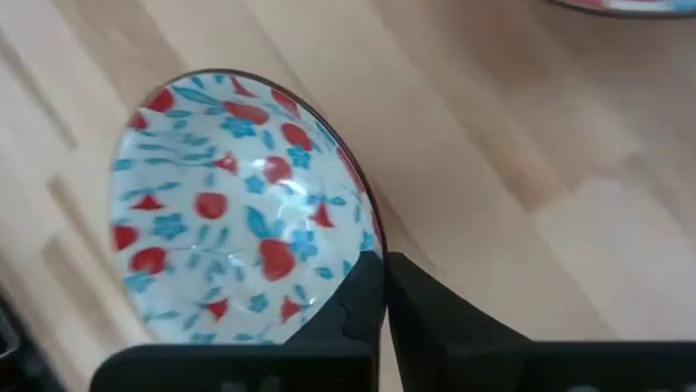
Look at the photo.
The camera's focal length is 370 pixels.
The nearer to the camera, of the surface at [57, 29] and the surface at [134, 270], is the surface at [134, 270].
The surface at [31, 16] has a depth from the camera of 21.8 centimeters.
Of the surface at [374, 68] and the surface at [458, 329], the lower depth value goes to the surface at [458, 329].
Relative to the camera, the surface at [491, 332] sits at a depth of 6.1 centimeters.
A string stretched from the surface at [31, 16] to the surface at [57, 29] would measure 2.2 centimeters.
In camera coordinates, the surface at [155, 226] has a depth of 15.6 centimeters.
